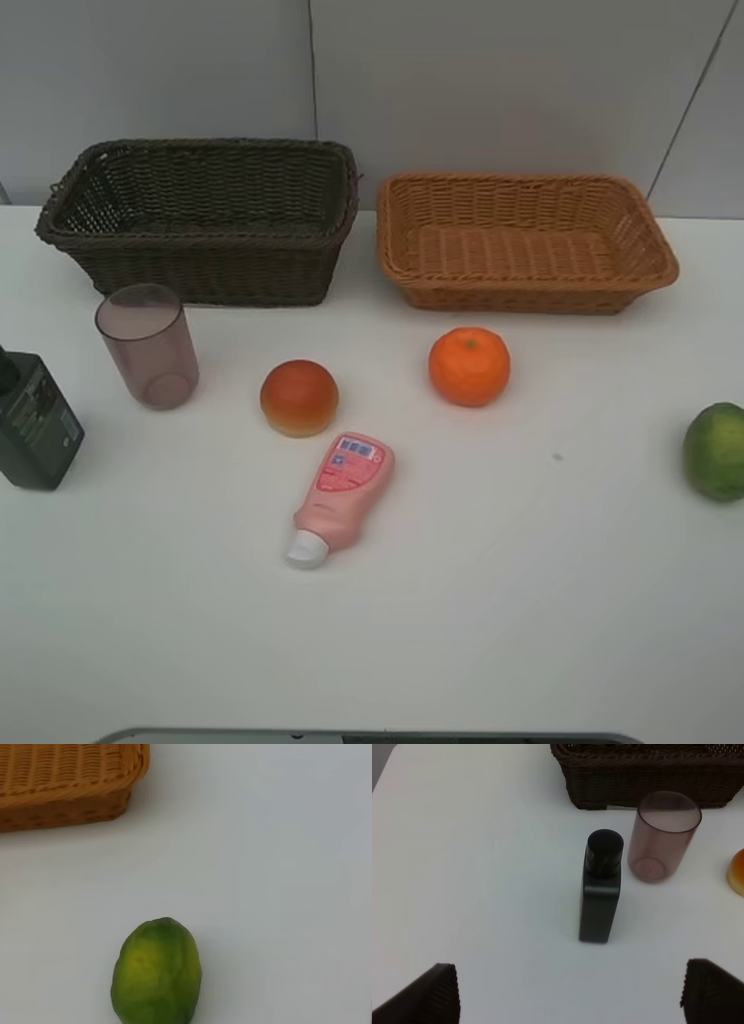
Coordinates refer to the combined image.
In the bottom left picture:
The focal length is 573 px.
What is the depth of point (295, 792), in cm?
54.5
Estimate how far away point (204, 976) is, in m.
0.42
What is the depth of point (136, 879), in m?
0.49
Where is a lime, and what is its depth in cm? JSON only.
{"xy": [156, 979], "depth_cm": 36.1}
